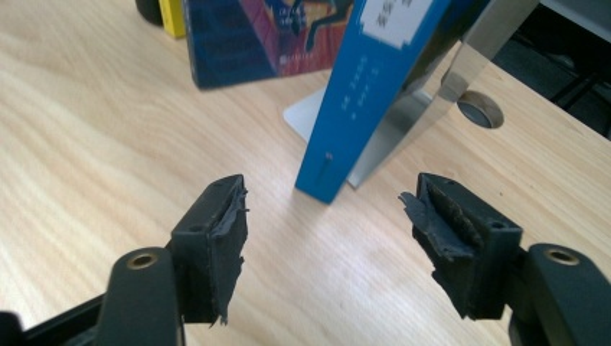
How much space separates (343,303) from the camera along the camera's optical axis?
0.18m

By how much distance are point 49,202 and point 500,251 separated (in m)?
0.22

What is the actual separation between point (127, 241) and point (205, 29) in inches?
5.65

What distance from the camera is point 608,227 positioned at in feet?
0.84

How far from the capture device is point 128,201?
18.6 cm

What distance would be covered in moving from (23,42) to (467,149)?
0.36m

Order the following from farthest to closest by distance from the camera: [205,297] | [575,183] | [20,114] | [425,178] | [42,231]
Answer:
[575,183] → [20,114] → [42,231] → [425,178] → [205,297]

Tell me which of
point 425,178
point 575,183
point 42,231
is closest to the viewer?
point 425,178

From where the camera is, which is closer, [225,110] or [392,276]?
[392,276]

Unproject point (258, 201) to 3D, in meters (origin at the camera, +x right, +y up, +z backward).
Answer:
(-0.030, -0.018, -0.203)

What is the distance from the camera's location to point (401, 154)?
0.25 m

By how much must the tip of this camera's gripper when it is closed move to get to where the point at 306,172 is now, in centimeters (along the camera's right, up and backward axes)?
(-0.8, 0.7, -8.1)

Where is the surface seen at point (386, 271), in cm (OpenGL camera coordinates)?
(5.1, -6.2, -19.6)

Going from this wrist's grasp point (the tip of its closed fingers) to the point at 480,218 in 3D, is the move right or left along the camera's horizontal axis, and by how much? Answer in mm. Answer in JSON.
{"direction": "right", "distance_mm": 31}

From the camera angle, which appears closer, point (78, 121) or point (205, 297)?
point (205, 297)

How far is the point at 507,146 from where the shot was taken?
0.924ft

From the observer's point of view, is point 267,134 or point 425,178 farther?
point 267,134

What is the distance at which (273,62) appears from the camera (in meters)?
0.25

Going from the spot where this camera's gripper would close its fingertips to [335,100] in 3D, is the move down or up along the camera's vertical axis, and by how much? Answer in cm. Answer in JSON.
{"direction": "up", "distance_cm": 3.9}

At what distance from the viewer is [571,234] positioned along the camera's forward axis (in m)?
0.24

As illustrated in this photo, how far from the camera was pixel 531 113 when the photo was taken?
316 millimetres

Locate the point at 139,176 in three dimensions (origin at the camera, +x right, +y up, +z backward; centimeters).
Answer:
(-10.4, -0.2, -19.5)

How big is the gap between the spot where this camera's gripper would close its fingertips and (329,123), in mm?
51

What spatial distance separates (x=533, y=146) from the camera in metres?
0.29

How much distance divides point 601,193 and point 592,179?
1.5 centimetres

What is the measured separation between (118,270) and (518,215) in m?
0.27

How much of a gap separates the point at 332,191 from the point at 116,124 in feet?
0.50
